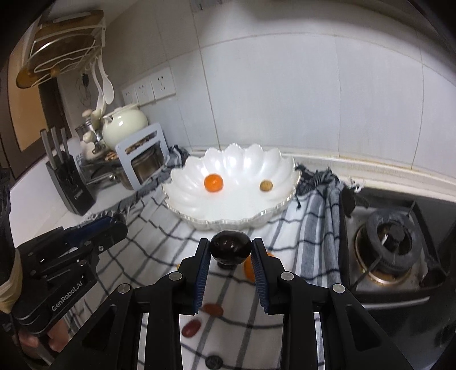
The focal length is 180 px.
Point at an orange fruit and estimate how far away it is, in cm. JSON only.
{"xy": [213, 181], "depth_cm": 39.4}
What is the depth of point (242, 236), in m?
0.115
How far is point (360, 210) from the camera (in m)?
0.278
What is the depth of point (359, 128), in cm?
31.7
